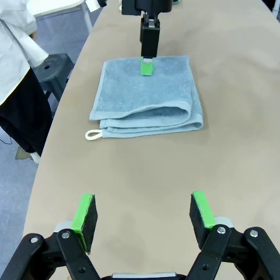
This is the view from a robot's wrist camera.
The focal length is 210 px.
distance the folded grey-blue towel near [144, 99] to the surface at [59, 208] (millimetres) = 242
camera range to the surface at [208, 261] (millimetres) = 73
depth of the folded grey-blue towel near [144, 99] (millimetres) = 389
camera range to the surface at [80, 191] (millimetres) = 318
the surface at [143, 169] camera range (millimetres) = 324
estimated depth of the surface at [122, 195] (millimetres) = 307
